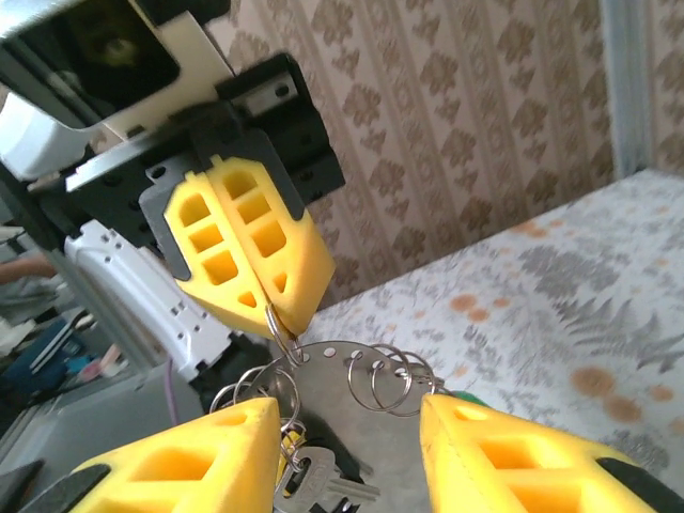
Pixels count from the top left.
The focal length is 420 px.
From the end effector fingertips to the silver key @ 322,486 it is seven centimetres.
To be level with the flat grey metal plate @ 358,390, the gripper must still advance four centimetres.
